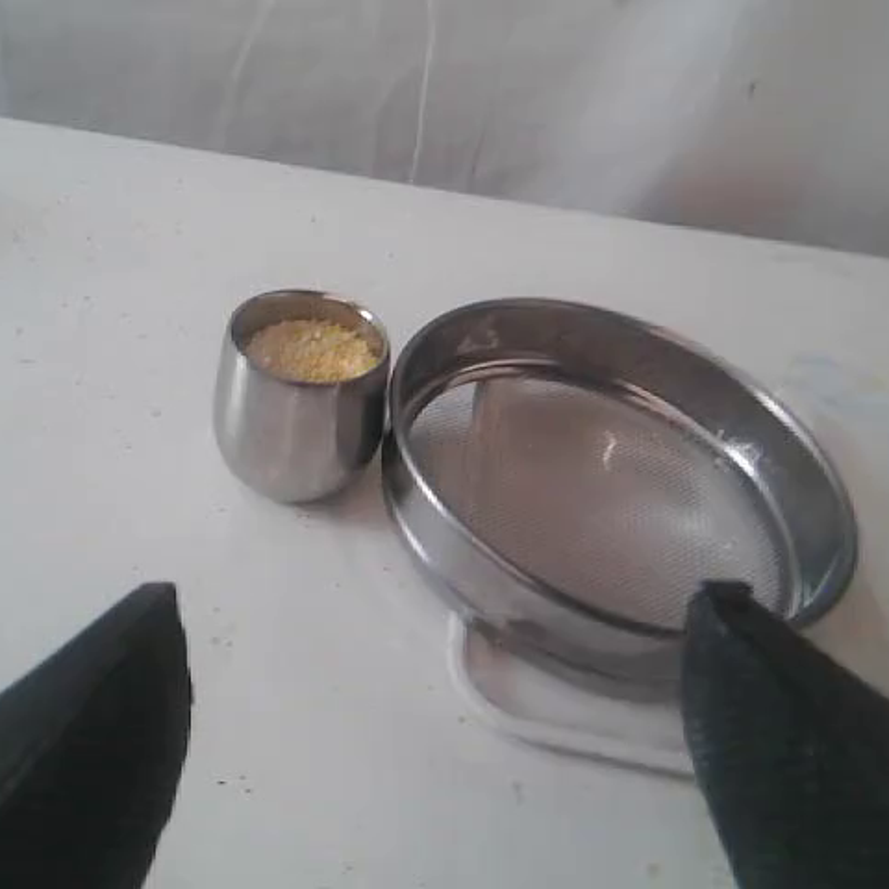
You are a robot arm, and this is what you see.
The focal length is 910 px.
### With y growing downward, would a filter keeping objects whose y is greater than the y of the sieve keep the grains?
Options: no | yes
no

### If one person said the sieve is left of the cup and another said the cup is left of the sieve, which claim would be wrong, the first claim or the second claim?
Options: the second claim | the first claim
the first claim

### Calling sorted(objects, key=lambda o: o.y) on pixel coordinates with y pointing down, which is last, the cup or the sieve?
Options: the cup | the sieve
the sieve

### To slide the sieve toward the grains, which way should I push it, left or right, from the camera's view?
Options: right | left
left

